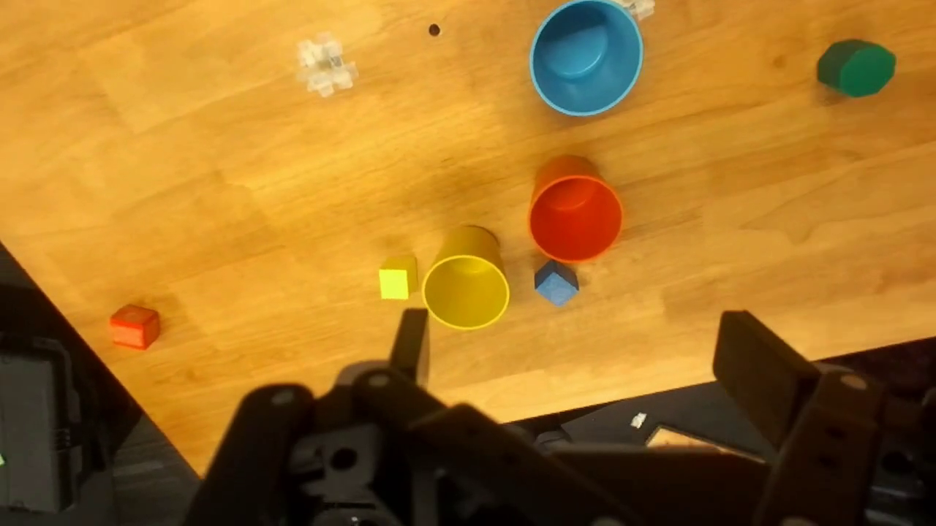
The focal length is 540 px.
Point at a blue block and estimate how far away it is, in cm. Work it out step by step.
Pixel: (553, 280)
Edge pixels: (541, 267), (571, 297)
Apparent size = √((571 - 541)² + (297 - 267)²) = 42 px
True size ≈ 4.2 cm
Distance = focal length · true size / apparent size = 540 · 4.2 / 42 = 54.0 cm
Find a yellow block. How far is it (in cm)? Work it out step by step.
Pixel: (398, 271)
Edge pixels: (398, 256), (398, 299)
Apparent size = 299 - 256 = 43 px
True size ≈ 4.3 cm
Distance = focal length · true size / apparent size = 540 · 4.3 / 43 = 54.0 cm
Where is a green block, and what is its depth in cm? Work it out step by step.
Pixel: (856, 66)
Edge pixels: (826, 51), (887, 82)
Apparent size = √((887 - 826)² + (82 - 51)²) = 68 px
True size ≈ 5.0 cm
Distance = focal length · true size / apparent size = 540 · 5.0 / 68 = 39.7 cm
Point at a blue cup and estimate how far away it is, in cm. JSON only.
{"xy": [586, 53], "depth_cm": 44.4}
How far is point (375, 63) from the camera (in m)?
0.463
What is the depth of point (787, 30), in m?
0.430
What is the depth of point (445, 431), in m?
0.091
